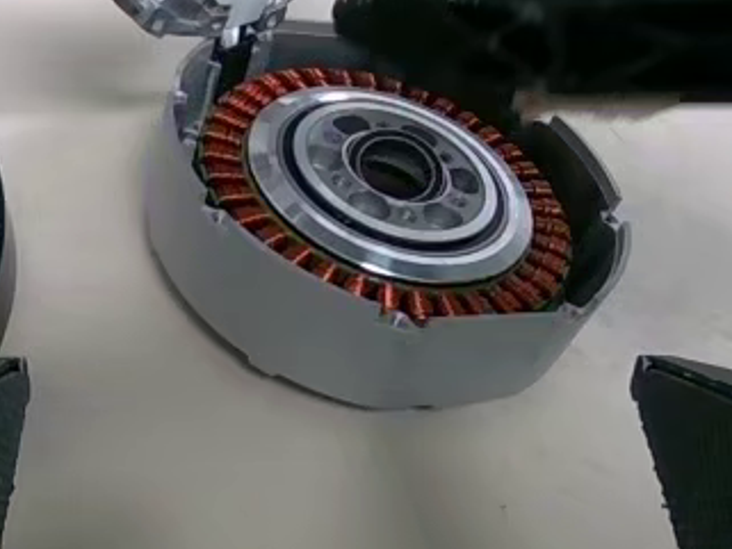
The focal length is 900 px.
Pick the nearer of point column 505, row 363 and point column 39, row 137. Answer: Point column 505, row 363
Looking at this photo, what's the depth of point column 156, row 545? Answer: Approx. 12.9 cm
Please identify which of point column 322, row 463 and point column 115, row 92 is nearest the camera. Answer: Point column 322, row 463
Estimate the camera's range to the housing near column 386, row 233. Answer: Approx. 16.3 cm
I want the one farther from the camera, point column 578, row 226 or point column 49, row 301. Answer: Point column 578, row 226
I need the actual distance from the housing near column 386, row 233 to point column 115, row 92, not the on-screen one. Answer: Approx. 8.2 cm
